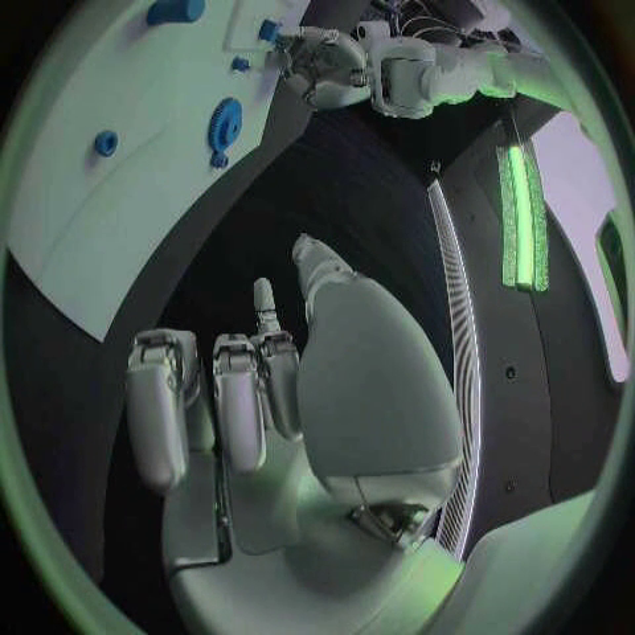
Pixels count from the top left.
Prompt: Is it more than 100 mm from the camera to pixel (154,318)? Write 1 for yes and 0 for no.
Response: 1

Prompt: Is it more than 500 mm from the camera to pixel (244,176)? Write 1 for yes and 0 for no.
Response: 0

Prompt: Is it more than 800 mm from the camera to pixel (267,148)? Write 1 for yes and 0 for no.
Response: 0

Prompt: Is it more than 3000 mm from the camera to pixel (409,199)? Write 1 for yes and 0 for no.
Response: 0

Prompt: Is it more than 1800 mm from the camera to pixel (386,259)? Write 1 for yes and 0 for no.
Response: 0

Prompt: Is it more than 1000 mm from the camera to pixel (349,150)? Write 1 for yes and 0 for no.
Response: 1

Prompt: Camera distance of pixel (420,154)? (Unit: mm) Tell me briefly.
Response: Its depth is about 1815 mm.

